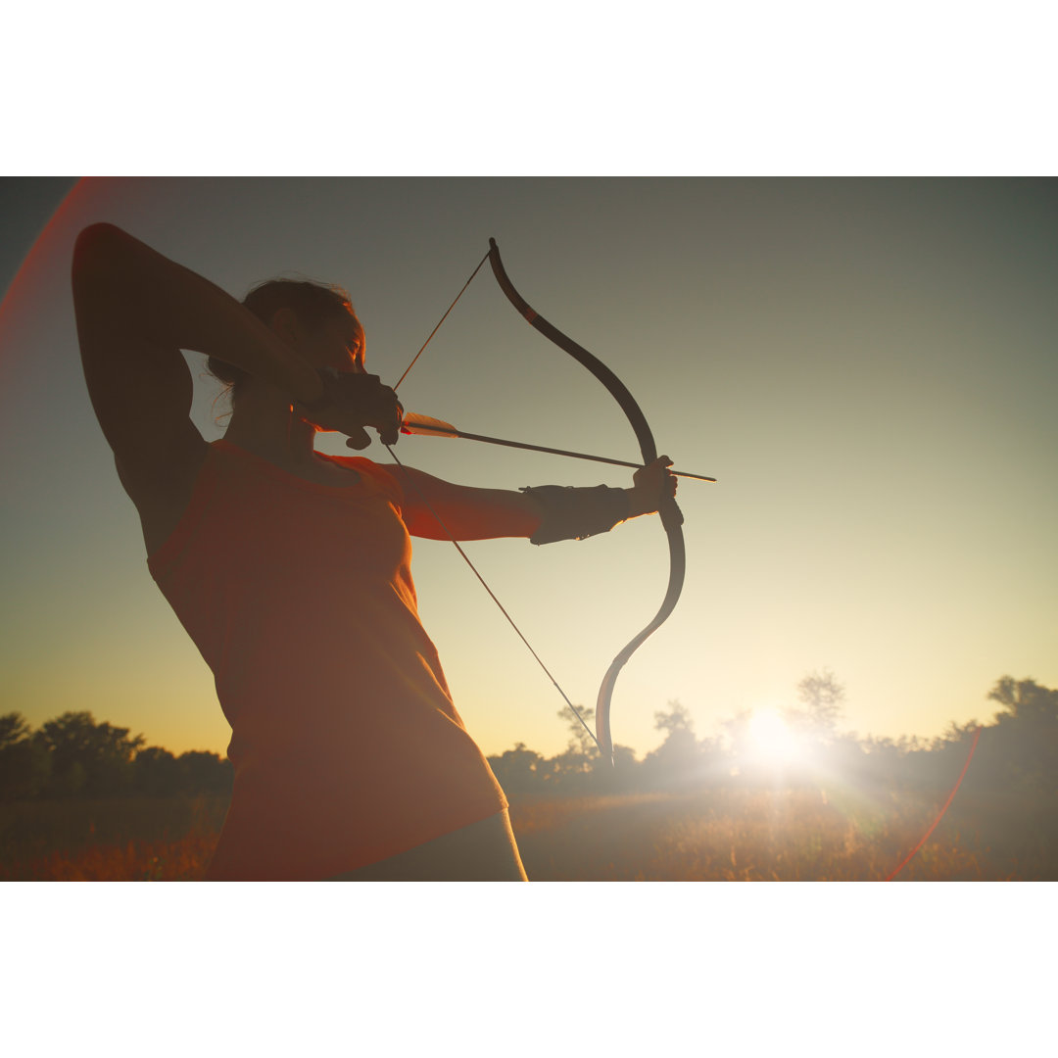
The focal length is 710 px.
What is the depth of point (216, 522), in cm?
90.2
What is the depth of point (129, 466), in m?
0.868
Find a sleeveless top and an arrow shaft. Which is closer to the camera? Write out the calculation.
Sleeveless top: pixel (319, 669), depth ~ 89.4 cm
Arrow shaft: pixel (550, 451), depth ~ 143.3 cm
Comparison: 89.4 < 143.3
Answer: sleeveless top
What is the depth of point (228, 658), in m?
0.887
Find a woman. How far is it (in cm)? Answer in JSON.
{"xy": [306, 568], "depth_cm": 92.7}
